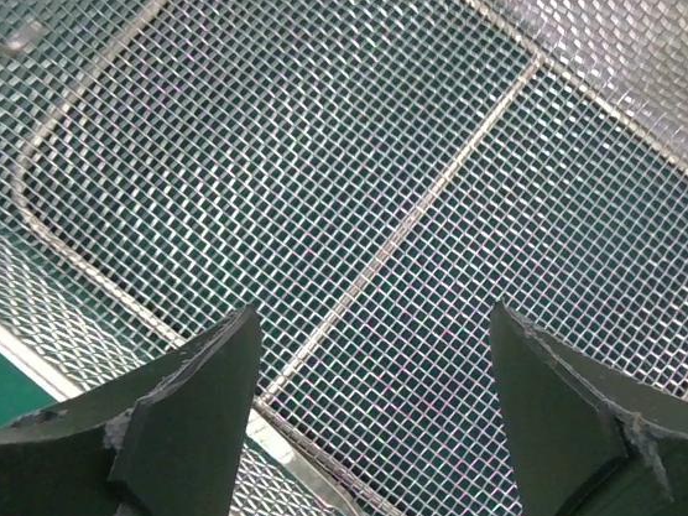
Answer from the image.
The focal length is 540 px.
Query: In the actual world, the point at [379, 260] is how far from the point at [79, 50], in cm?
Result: 16.2
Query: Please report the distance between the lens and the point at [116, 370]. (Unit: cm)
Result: 21.2
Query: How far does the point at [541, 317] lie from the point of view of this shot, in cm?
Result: 24.0
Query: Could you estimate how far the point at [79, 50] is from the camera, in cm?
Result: 24.3
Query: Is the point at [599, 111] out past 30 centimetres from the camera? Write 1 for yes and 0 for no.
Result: 0
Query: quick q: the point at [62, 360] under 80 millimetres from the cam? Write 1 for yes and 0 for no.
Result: 0
